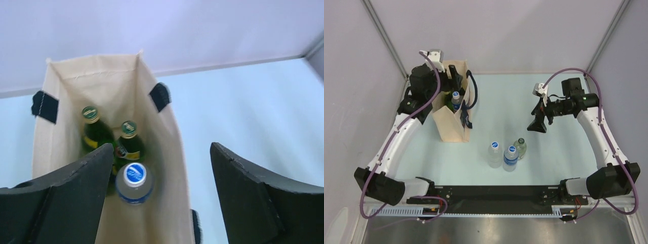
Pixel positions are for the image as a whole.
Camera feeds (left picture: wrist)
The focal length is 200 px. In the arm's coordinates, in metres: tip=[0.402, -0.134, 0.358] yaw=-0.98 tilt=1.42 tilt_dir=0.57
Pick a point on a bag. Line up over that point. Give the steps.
Bag: at (121, 86)
Spot straight below the gripper: (146, 194)
Gap right in the image ≈ -0.053 m
Gap up in the image ≈ 0.172 m
Image right, in the arm's axes = (cos(yaw), sin(yaw)) = (cos(-0.98), sin(-0.98)) = (0.557, -0.830)
Image up, in the arm's axes = (-sin(yaw), cos(yaw)) = (0.830, 0.557)
Move = gap right × image right + gap up × image up = -0.053 × (0.557, -0.830) + 0.172 × (0.830, 0.557) = (0.113, 0.140) m
Goal = tip + move = (0.402, -0.134) + (0.113, 0.140) = (0.515, 0.006) m
Distance to move = √(0.113² + 0.140²) = 0.180 m
Already lined up (within 0.02 m)? 0.180 ≥ 0.02, so no
